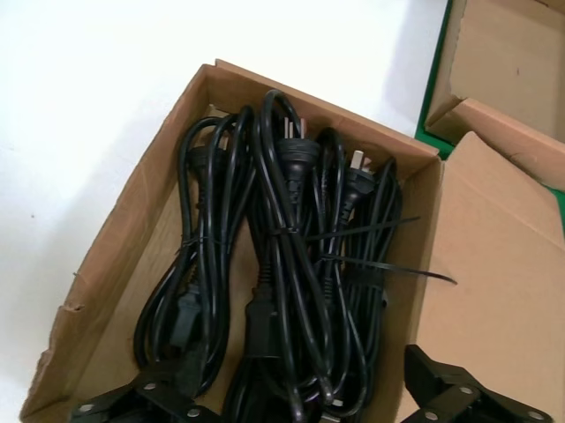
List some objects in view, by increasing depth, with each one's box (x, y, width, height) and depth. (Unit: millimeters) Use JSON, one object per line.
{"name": "black power cable", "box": [134, 107, 121, 290], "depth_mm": 218}
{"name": "black power cable", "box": [344, 160, 58, 245], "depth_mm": 239}
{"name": "brown cardboard box", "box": [21, 61, 544, 362], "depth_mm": 274}
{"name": "brown cardboard box", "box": [426, 0, 139, 143], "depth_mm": 374}

